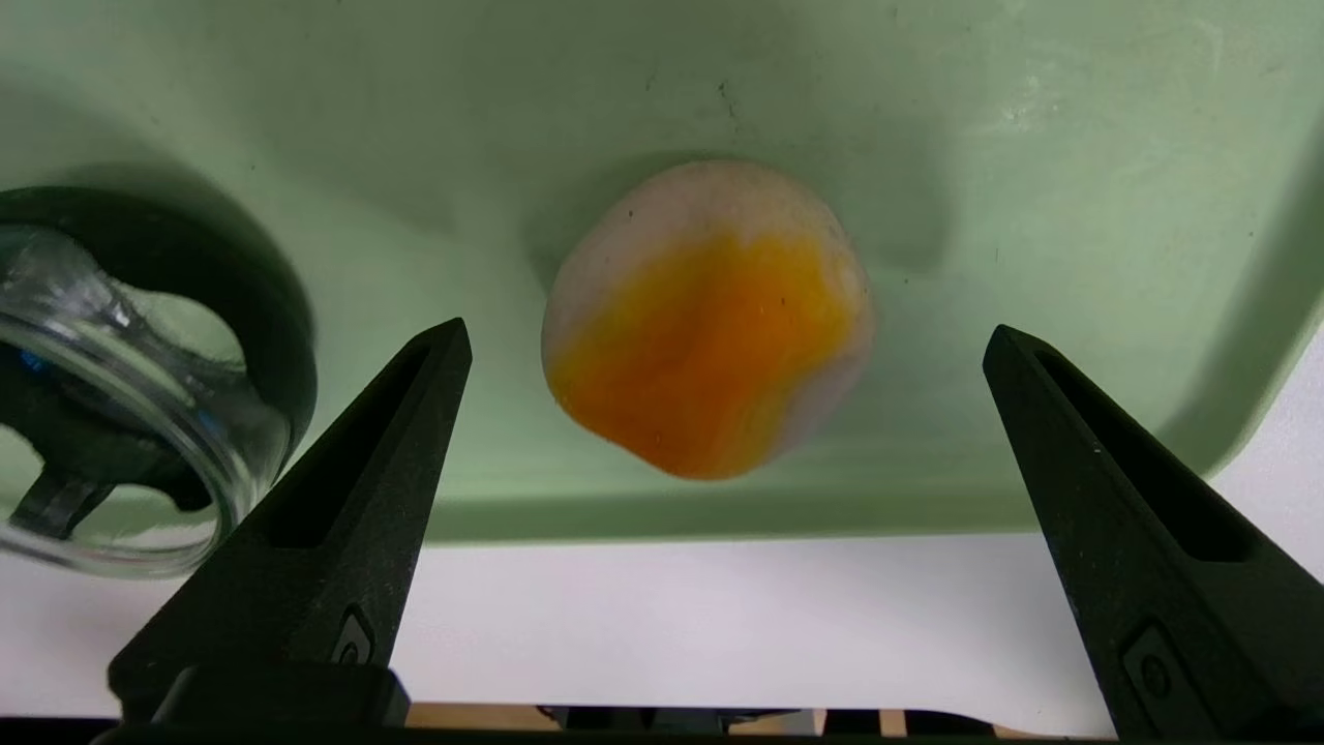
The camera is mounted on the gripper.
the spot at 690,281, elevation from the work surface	0.037 meters
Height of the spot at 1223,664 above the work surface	0.092 meters
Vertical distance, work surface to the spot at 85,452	0.033 meters
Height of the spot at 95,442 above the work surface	0.031 meters
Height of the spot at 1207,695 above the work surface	0.093 meters
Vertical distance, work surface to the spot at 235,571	0.092 meters
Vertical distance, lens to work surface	0.127 meters
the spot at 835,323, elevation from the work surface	0.034 meters
